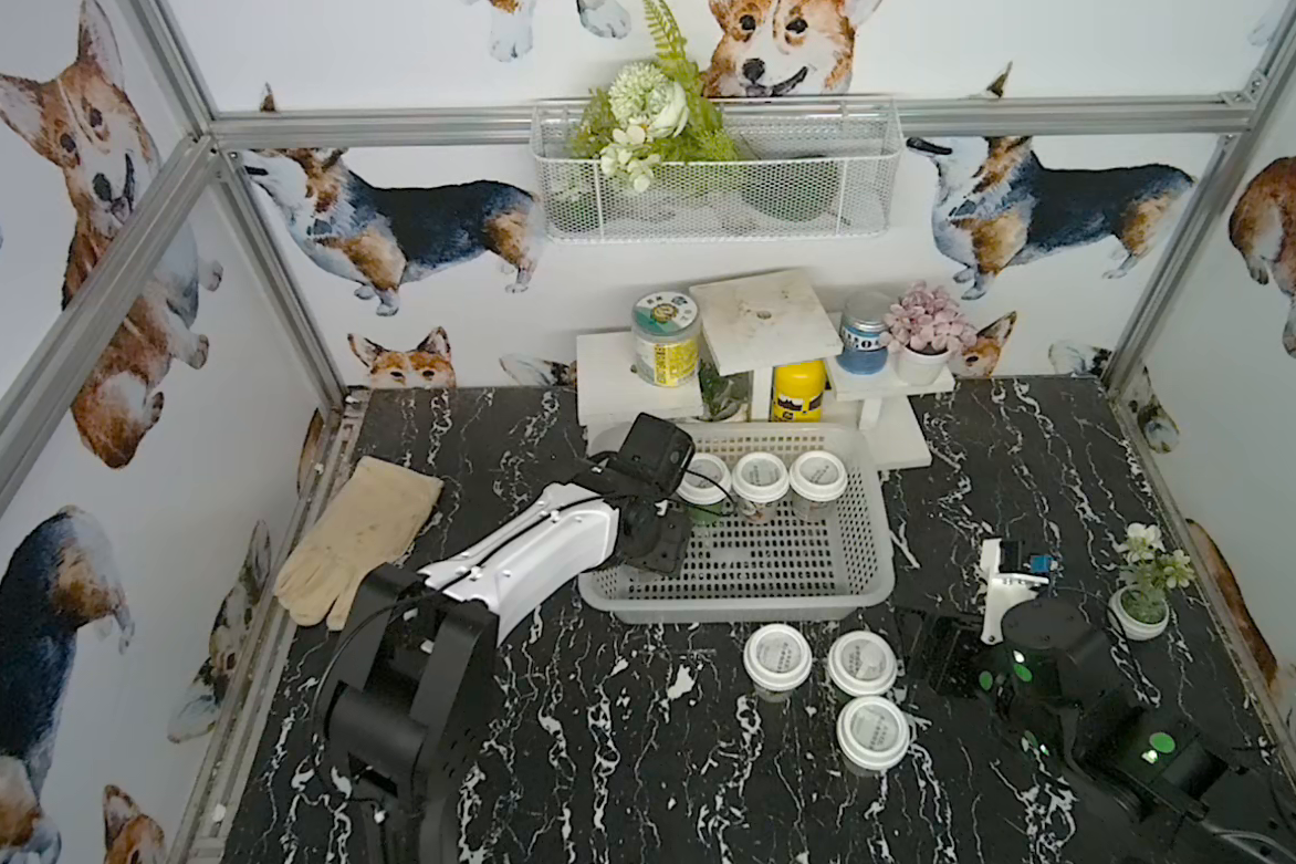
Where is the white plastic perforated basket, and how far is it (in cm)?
(790, 563), 103.7 cm
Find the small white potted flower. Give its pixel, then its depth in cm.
(1139, 607), 93.8 cm
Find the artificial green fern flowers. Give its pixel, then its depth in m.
(643, 117), 0.811 m
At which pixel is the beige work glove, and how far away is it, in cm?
(376, 520), 108.5 cm
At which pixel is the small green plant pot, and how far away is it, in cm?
(722, 395), 112.0 cm
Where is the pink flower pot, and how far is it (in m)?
(926, 330), 0.942 m
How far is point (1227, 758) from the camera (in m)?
0.552
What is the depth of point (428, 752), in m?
0.497
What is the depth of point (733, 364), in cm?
96.5
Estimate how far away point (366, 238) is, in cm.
107.6
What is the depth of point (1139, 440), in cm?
123.1
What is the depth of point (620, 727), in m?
0.908
